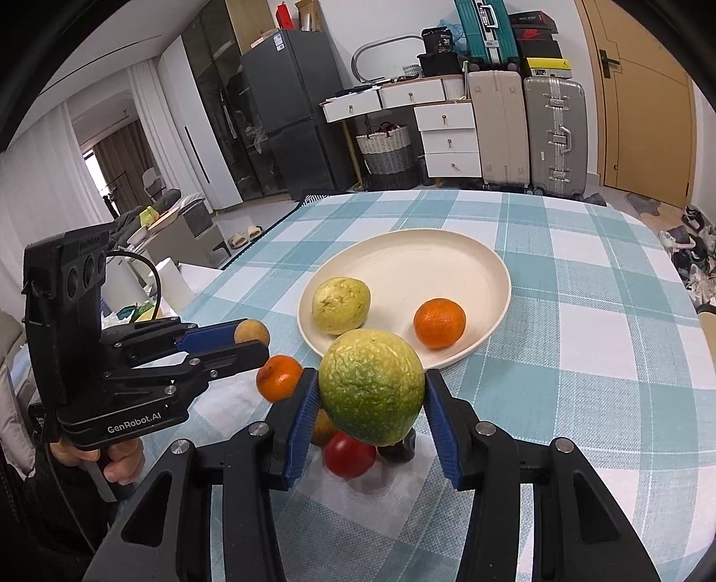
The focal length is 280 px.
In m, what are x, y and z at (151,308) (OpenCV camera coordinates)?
(-0.528, -0.003, 0.507)

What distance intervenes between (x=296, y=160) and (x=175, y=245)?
4.546 ft

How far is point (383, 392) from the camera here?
98 mm

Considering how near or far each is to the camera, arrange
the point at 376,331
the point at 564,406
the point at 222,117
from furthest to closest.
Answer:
the point at 222,117 → the point at 564,406 → the point at 376,331

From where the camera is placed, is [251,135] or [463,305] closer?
[463,305]

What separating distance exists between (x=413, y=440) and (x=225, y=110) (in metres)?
3.119

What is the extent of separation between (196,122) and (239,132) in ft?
2.460

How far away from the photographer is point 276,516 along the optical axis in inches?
5.69

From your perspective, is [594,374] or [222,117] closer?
[594,374]

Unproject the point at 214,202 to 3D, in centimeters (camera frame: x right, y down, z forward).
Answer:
(-207.2, -142.7, 301.0)

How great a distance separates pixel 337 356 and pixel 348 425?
0.093ft

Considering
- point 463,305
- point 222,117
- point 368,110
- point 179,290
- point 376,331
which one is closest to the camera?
point 376,331

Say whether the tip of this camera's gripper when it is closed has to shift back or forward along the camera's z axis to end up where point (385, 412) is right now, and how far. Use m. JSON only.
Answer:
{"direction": "back", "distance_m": 0.031}

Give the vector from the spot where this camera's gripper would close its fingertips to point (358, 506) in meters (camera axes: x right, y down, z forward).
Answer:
(-0.009, 0.090, 0.016)

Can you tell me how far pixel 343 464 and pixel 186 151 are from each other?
3.944 meters

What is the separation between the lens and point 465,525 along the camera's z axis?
119mm

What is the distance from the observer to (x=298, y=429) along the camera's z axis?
7.9 centimetres

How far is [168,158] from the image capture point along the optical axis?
2.351m

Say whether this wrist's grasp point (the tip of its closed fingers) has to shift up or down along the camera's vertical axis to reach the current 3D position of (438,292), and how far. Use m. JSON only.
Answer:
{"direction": "up", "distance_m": 0.054}

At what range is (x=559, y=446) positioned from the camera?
6.1 centimetres

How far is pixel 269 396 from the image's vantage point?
20.0 centimetres

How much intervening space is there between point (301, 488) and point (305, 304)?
0.174 m

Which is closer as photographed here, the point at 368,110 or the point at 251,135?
the point at 368,110

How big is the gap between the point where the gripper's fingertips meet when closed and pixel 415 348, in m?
0.106

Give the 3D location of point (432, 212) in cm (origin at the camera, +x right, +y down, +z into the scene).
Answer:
(10.1, -15.9, 42.5)

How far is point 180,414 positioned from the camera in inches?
4.10

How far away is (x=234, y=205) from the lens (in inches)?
120.61
